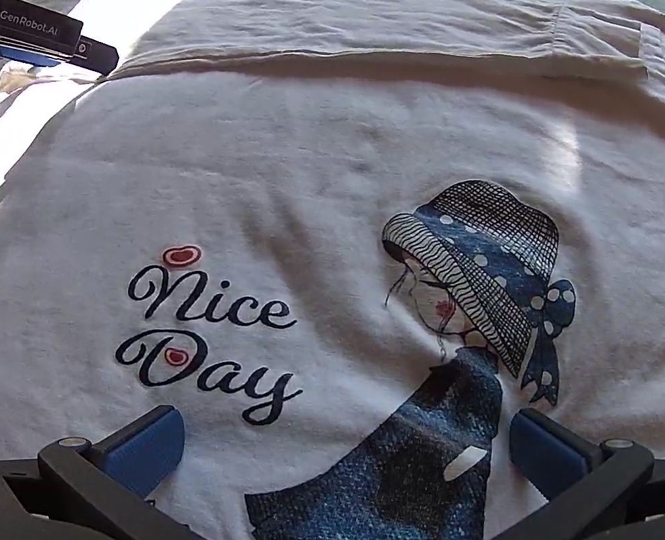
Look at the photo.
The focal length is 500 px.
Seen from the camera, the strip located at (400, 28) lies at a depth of 0.252 m.
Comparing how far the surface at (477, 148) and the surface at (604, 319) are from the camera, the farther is the surface at (477, 148).
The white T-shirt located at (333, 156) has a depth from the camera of 0.202 m.
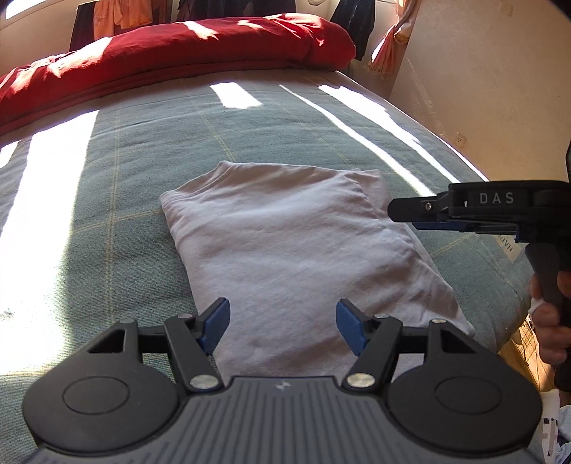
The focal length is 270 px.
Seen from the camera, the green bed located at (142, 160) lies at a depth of 0.322 m.
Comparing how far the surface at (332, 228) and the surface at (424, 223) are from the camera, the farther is the surface at (332, 228).
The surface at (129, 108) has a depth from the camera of 0.437 m.
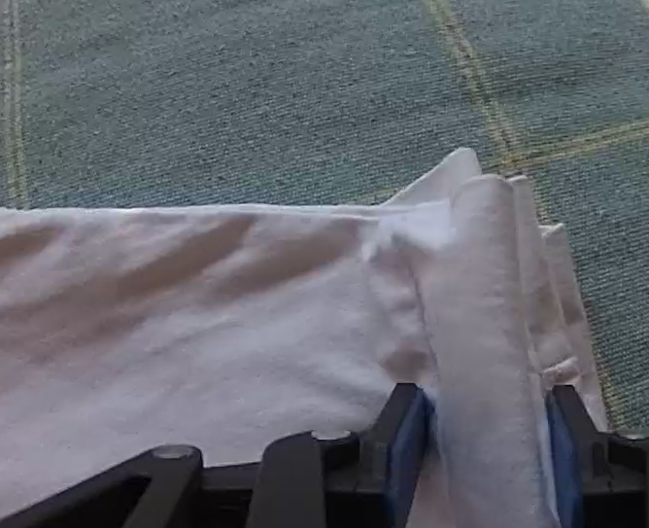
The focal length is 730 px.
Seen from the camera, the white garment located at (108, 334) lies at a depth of 0.172 m.
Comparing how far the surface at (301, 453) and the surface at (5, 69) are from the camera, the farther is the surface at (5, 69).
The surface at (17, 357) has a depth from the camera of 0.169 m.
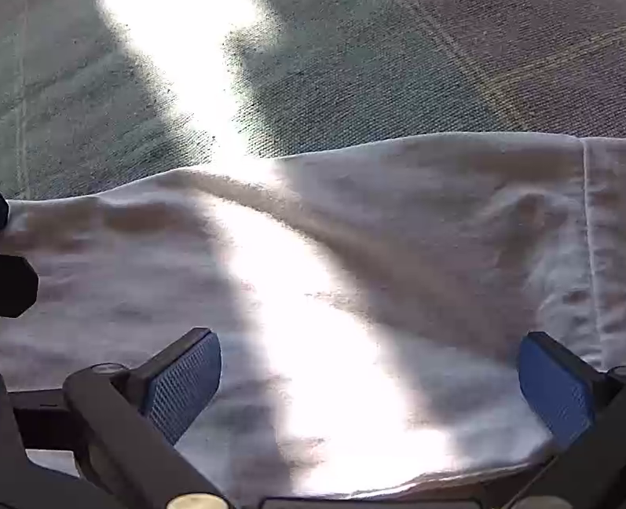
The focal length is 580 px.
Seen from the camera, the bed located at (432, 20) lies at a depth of 0.221 m.
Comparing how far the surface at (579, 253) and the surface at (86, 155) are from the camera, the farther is the surface at (86, 155).
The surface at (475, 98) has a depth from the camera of 0.194 m.
